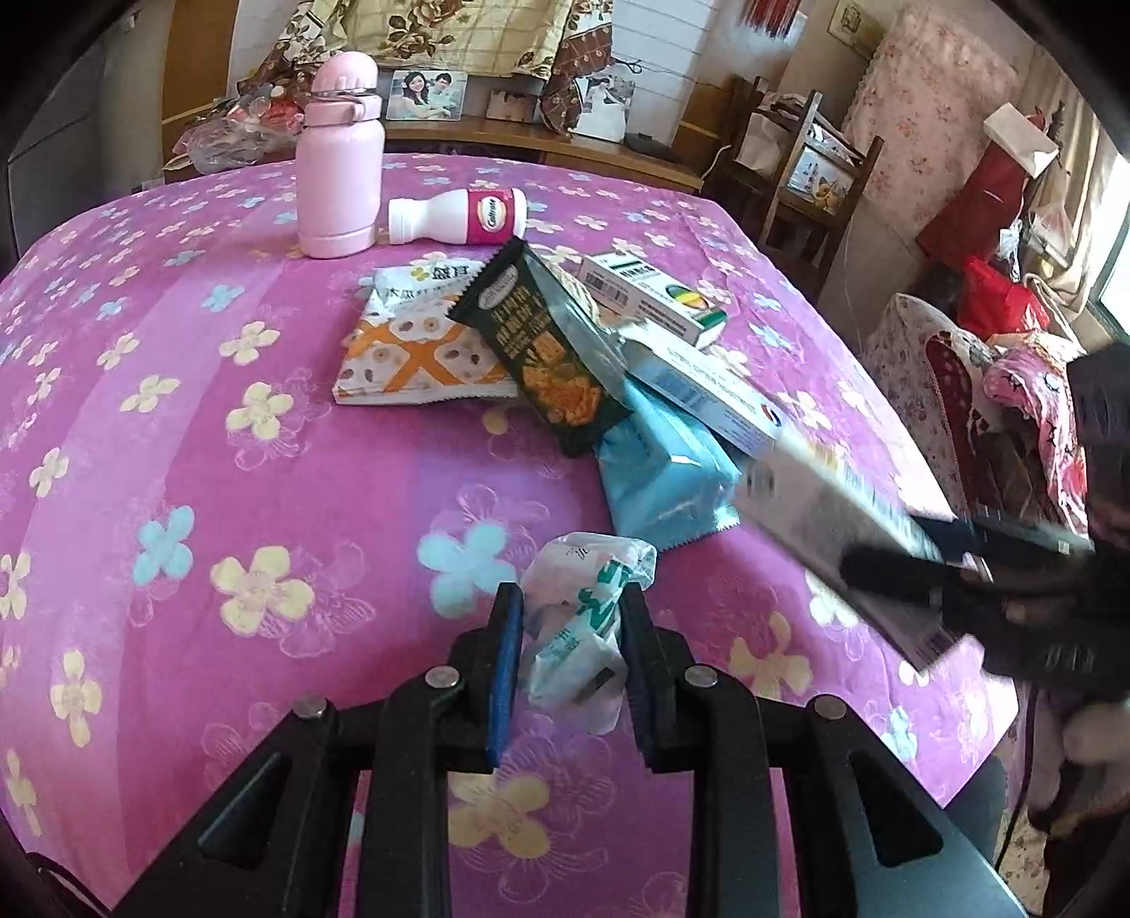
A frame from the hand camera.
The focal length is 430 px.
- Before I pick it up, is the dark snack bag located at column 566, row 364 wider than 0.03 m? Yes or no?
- yes
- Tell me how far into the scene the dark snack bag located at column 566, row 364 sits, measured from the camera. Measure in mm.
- about 169 mm
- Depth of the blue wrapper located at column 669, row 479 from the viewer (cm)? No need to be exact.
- about 17 cm
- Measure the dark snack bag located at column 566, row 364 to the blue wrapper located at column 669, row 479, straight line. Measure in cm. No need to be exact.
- about 6 cm
